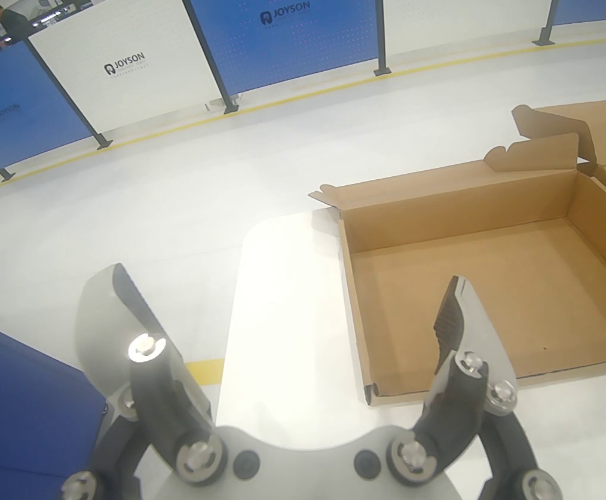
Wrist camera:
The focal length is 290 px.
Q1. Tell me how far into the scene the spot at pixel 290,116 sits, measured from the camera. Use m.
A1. 2.512 m

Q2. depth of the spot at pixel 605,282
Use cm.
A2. 29.7 cm

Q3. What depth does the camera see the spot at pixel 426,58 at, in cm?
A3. 270.3 cm

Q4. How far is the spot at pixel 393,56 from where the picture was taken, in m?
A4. 2.715 m

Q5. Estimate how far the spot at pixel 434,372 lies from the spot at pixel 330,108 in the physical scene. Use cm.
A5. 253.6 cm

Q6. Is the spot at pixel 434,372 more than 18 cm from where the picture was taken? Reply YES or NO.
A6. YES

